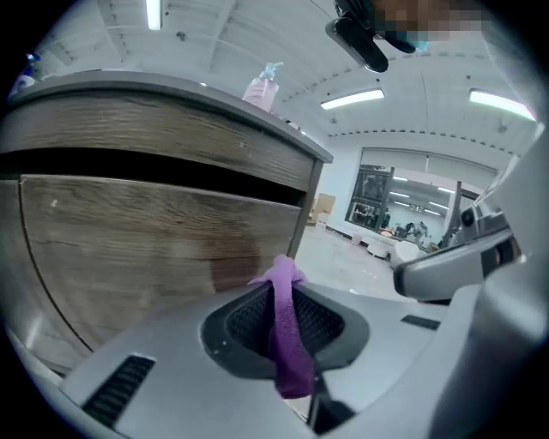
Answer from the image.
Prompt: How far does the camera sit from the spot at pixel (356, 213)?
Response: 3.32 m

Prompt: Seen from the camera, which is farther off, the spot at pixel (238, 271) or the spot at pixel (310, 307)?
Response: the spot at pixel (238, 271)

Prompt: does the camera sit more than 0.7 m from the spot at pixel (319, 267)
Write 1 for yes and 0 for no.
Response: 1

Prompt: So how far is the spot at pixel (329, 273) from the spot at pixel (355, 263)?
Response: 0.70 m

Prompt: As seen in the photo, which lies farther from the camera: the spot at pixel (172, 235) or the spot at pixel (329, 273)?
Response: the spot at pixel (329, 273)

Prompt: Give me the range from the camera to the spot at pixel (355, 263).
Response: 1.69 m

